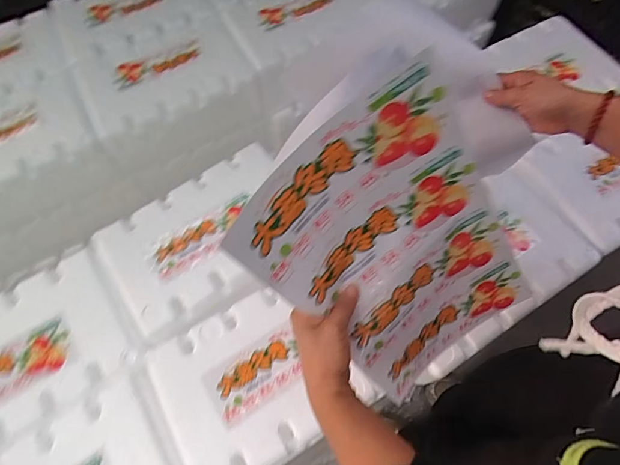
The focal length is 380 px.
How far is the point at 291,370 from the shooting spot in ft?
2.038

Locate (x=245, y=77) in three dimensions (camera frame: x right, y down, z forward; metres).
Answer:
(-0.151, -0.361, 0.897)

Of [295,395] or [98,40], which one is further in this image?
[98,40]

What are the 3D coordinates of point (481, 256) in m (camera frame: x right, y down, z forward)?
(0.212, 0.029, 0.475)

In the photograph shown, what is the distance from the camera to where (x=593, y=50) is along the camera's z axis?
87.8 centimetres

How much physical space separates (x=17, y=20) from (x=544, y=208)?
128.3cm

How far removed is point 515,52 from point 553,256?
1.655 ft

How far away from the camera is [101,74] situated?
0.889 m

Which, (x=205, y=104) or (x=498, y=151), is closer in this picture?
(x=498, y=151)

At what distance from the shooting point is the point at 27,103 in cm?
86.4

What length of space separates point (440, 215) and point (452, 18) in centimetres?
88.9

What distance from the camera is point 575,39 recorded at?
89.1 cm

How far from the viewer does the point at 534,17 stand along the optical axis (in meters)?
1.424

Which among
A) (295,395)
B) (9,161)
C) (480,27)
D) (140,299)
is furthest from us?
(480,27)

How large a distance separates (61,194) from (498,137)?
2.873ft

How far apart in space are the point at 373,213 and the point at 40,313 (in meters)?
0.615

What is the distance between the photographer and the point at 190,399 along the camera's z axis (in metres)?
0.608

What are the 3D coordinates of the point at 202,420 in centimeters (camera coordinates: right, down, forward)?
(-16.6, 29.0, 59.3)

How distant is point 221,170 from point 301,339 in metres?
0.490

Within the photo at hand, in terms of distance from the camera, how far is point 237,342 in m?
0.646

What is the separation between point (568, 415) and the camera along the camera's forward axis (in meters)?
0.541

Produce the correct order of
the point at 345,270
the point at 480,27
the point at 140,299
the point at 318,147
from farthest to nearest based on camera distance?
the point at 480,27
the point at 140,299
the point at 345,270
the point at 318,147
